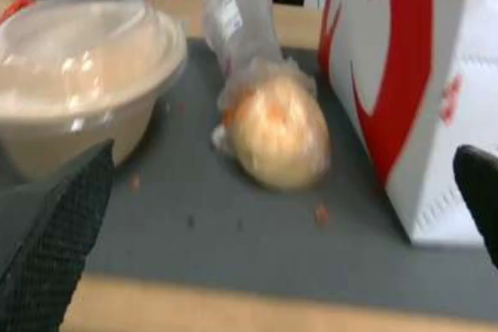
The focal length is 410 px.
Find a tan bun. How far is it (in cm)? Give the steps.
Pixel: (279, 131)
Edges: (238, 157), (323, 115)
Apparent size = sqrt((323 - 238)^2 + (157 - 115)^2) = 95 px
True size ≈ 7.0 cm
Depth = focal length * true size / apparent size = 410 * 7.0 / 95 = 30.2 cm
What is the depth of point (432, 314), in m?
0.222
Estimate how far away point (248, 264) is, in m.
0.245
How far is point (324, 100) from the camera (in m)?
0.446
